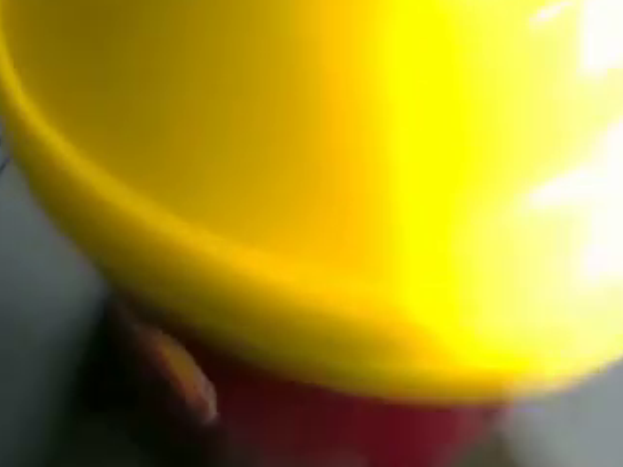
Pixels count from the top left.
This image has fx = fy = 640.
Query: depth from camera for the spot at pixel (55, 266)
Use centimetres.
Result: 25.4
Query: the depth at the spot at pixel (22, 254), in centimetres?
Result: 25.3
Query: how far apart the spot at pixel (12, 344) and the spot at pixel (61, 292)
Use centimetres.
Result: 2.9
